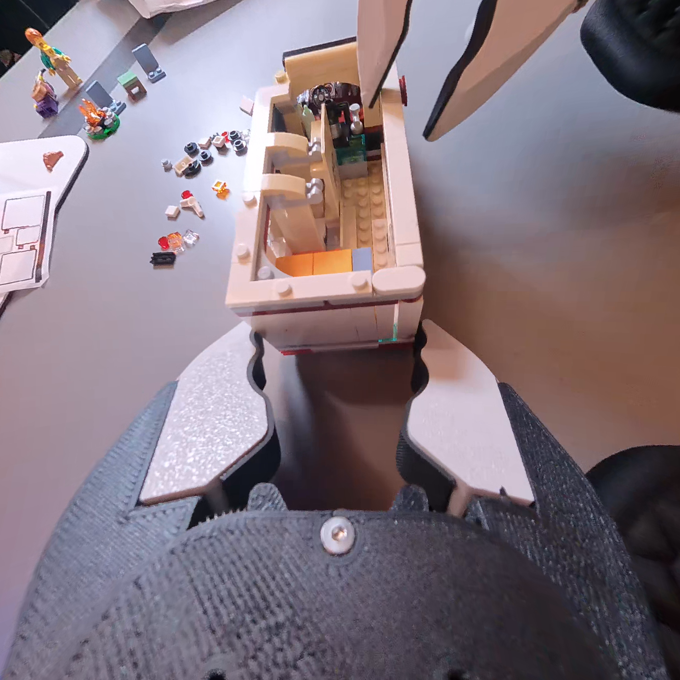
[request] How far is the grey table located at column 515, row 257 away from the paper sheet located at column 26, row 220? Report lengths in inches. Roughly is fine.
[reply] approximately 14 in
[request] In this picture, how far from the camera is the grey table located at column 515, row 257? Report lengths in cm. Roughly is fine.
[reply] approximately 16 cm
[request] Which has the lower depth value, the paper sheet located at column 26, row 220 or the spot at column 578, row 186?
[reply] the spot at column 578, row 186
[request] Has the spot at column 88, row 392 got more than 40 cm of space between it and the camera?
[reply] no
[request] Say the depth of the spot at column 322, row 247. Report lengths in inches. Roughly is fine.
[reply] approximately 5 in
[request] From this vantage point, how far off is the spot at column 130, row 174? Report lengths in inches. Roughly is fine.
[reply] approximately 9 in
